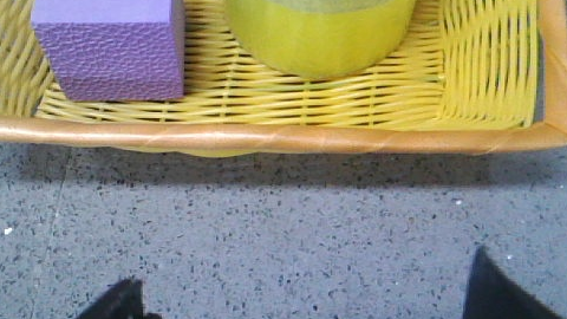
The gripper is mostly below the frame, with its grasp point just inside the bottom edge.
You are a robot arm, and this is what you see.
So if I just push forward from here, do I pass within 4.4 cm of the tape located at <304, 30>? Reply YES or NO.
YES.
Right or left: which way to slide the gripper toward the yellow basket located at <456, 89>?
Confirmed: right.
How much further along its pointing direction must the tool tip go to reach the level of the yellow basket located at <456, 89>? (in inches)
7.9 in ahead.
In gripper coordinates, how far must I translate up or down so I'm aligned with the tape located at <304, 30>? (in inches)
The up/down move of the end effector in its own frame that lines it up with the tape located at <304, 30> is 1.2 in up.
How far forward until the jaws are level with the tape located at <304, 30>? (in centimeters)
19.1 cm in the pointing direction.
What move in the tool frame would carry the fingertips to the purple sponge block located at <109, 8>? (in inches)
Go 3.4 in left, 1.7 in up and 6.5 in forward.
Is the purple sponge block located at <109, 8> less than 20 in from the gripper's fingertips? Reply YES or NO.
YES.
